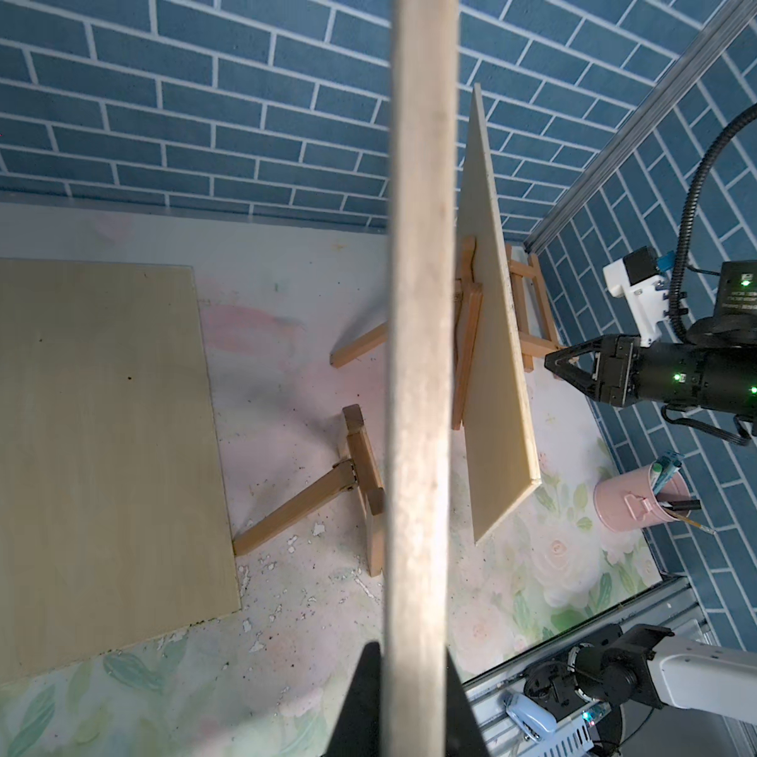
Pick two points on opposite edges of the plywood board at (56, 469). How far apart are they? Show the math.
Physical span ≈ 44.1 cm
Opposite edges: (49, 668), (65, 262)
Span in the image = √((65 − 49)² + (668 − 262)²) = 406 px
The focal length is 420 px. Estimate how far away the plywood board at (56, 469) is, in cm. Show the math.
Depth = focal length × physical span ÷ span in the image = 420 × 44.1 ÷ 406 = 45.6 cm
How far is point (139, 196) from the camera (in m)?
0.642
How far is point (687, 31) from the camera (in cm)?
66.0
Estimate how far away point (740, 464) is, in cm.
70.6
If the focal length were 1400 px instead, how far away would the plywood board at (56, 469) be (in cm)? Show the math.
Depth = focal length × physical span ÷ span in the image = 1400 × 44.1 ÷ 406 = 152.1 cm
